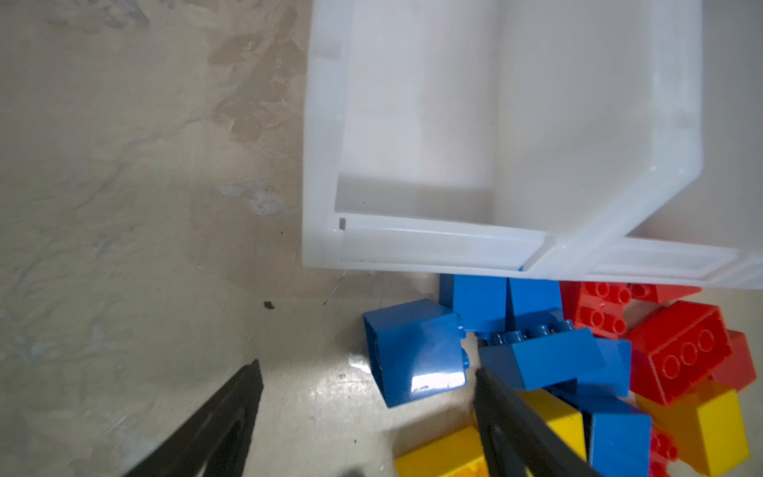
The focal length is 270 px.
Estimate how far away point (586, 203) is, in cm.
11.0
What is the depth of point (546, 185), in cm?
12.8
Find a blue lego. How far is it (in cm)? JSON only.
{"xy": [536, 361], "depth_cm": 13.1}
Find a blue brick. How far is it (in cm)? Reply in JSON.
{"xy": [473, 295], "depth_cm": 14.4}
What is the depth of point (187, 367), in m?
0.128
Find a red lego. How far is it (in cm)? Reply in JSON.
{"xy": [594, 302], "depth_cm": 15.7}
